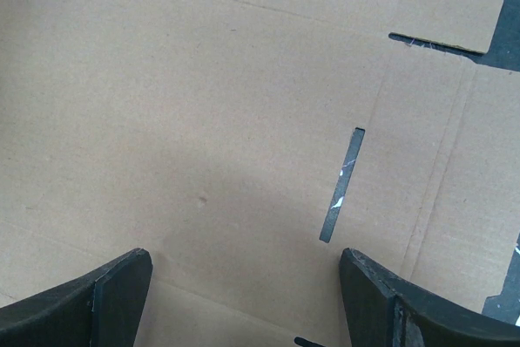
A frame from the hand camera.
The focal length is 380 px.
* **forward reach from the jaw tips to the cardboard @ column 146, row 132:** 5.6 centimetres
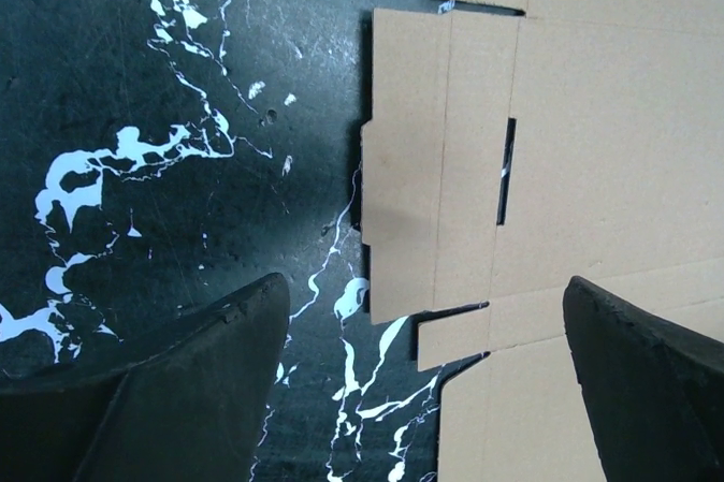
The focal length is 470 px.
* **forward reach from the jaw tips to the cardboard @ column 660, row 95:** 11.8 centimetres
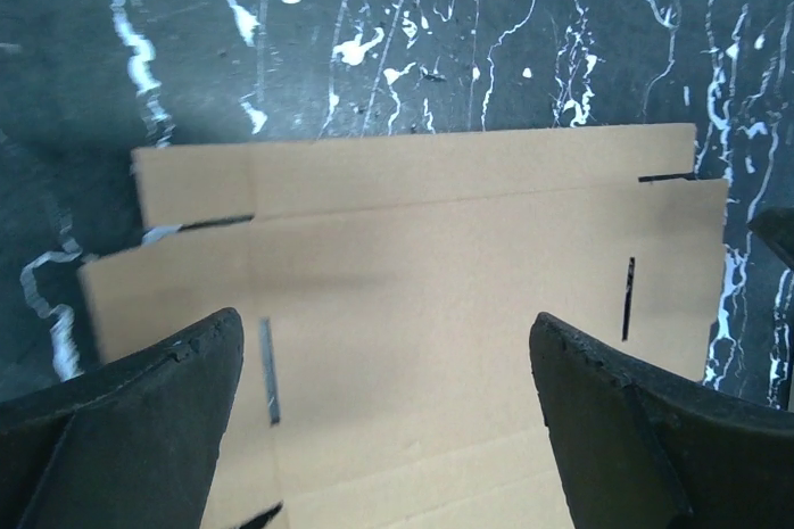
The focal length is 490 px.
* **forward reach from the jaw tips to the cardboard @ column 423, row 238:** 6.8 centimetres
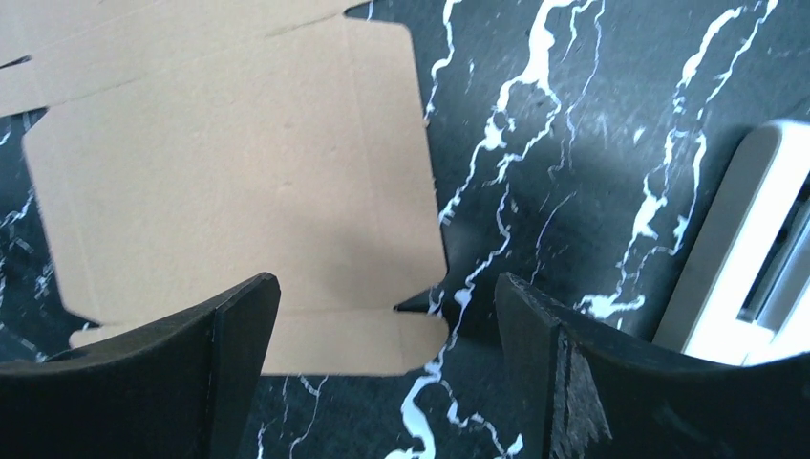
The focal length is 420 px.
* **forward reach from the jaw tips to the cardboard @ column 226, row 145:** 8.3 centimetres
